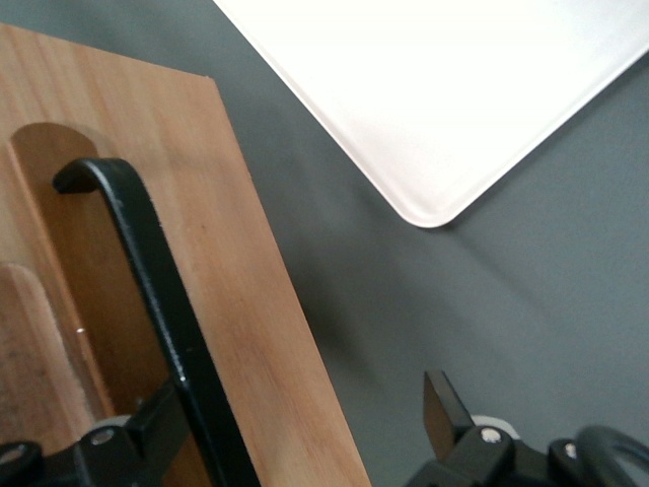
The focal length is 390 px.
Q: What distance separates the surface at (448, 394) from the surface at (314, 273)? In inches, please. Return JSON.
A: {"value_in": 12.1}
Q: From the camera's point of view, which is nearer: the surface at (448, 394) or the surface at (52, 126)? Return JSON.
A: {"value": "surface at (448, 394)"}
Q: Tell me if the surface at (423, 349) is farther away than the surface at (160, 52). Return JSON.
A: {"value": false}
